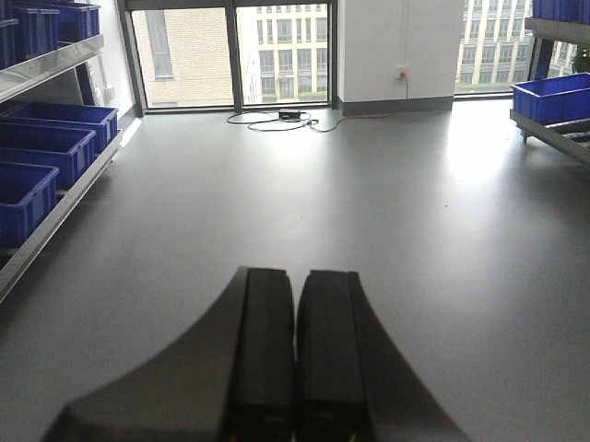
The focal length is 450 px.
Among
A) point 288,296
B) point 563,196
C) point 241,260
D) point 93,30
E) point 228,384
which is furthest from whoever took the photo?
point 93,30

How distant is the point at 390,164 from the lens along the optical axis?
2.628 metres

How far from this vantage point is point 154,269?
1769mm

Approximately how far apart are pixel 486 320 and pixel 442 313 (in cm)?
13.1

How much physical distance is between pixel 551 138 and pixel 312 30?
2001mm

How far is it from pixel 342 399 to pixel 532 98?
2.907 meters

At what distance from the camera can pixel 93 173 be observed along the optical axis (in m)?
2.250

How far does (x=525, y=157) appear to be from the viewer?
2.625 metres

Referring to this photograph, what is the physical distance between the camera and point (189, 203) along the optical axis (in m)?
2.273

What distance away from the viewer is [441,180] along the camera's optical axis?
7.841 feet

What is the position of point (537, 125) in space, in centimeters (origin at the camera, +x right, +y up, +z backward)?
(139.1, 40.9, -256.9)

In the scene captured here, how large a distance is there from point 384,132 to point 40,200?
2.184 meters

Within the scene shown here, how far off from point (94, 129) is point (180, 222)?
2.341ft

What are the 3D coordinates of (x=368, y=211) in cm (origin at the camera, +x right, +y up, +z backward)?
(37.4, -5.7, -212.3)

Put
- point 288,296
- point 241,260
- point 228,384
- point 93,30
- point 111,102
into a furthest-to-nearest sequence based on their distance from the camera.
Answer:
point 111,102, point 93,30, point 241,260, point 288,296, point 228,384

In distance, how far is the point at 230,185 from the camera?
2.453 m

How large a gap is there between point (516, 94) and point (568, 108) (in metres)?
0.327

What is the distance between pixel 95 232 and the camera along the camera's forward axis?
6.728 ft

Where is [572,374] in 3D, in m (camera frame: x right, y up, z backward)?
(0.764, -0.474, -1.238)

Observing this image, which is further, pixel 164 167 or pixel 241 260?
pixel 164 167

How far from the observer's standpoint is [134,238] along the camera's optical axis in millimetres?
1985

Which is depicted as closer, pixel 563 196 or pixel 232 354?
pixel 232 354

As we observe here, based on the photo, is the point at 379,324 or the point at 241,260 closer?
the point at 379,324
